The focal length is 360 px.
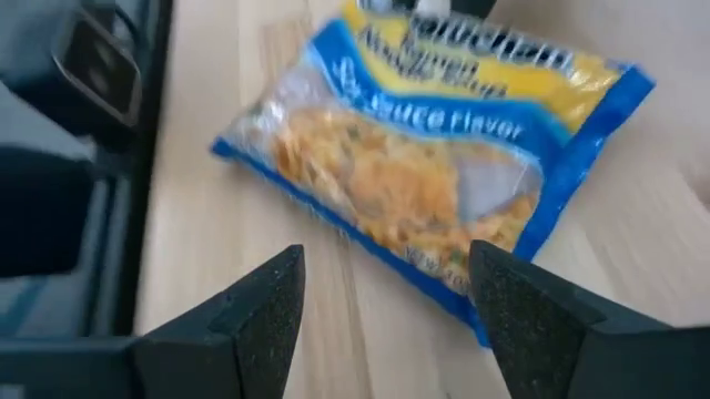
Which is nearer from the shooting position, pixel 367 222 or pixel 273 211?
pixel 367 222

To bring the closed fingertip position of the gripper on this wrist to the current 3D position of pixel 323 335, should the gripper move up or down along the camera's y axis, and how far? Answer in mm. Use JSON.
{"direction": "down", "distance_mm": 33}

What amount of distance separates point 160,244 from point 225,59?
116mm

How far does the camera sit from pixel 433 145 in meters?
0.15

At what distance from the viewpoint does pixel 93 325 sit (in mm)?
146

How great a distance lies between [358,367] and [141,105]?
0.580 ft

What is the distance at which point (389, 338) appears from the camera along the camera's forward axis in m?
0.13

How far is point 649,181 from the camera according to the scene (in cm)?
14.6

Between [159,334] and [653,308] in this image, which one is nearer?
[159,334]

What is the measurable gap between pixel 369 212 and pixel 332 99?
5.7cm

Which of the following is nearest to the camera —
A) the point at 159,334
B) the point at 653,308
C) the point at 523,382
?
the point at 159,334

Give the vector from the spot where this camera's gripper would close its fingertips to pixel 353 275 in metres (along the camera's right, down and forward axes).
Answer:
(-0.012, 0.012, 0.036)

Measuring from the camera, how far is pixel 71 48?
0.16 m

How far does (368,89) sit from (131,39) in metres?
0.17

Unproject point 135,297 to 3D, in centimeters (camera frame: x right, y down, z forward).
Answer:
(-9.5, 4.2, 15.4)

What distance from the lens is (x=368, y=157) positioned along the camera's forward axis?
0.484ft

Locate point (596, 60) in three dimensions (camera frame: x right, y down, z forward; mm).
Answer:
(94, -54, 139)

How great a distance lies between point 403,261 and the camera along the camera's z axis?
5.29 inches

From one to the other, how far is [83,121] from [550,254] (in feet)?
0.70

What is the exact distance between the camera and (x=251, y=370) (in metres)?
0.06

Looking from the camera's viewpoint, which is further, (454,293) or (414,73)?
(414,73)

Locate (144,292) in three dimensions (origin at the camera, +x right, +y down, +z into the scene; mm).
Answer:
(-91, 40, 154)

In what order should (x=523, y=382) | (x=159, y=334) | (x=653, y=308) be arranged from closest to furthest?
1. (x=159, y=334)
2. (x=523, y=382)
3. (x=653, y=308)

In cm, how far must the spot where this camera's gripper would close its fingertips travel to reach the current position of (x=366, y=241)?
3.1

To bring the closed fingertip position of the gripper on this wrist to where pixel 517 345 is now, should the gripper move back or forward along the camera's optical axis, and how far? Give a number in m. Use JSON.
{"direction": "back", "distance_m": 0.028}

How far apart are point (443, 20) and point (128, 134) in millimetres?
166

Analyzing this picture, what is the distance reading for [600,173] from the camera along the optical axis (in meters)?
0.15
